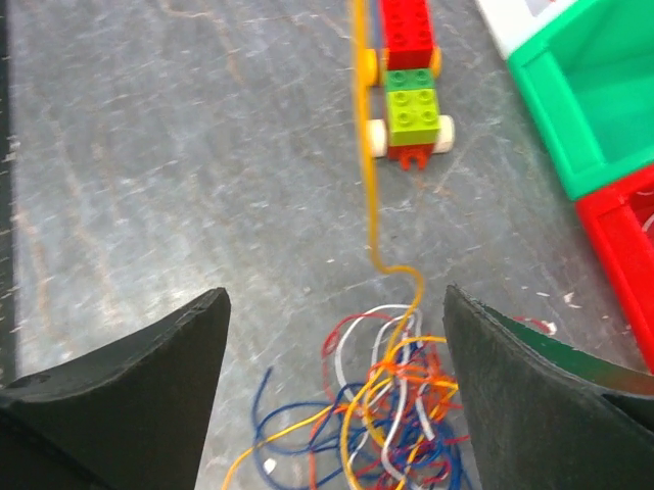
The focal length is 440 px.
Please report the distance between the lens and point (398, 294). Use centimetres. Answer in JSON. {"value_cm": 30.2}
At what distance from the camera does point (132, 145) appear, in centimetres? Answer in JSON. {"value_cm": 34.7}
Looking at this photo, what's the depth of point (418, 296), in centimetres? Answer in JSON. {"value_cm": 30.1}
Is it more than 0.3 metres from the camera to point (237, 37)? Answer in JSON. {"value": true}
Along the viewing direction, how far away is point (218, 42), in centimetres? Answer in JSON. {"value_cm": 37.5}
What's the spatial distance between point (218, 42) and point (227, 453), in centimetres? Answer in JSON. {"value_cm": 31.9}
